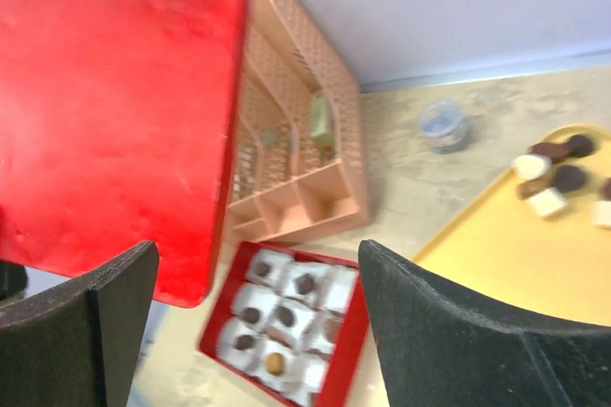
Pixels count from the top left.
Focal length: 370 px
**Question:** Across the image, toward the red box near 355,321, which way does the chocolate near 570,178 need to go? Left or right?
**Answer:** left

**Question:** Tell me whether the yellow tray near 535,262 is left or right of the red box near 355,321 in the image.
**Answer:** right

**Question:** From what you can see on screen, is the red box near 355,321 up or down from the chocolate near 570,178?
**Answer:** down

**Question:** For reaching the yellow tray near 535,262, does the chocolate near 570,178 go up or down in the picture?
**Answer:** down

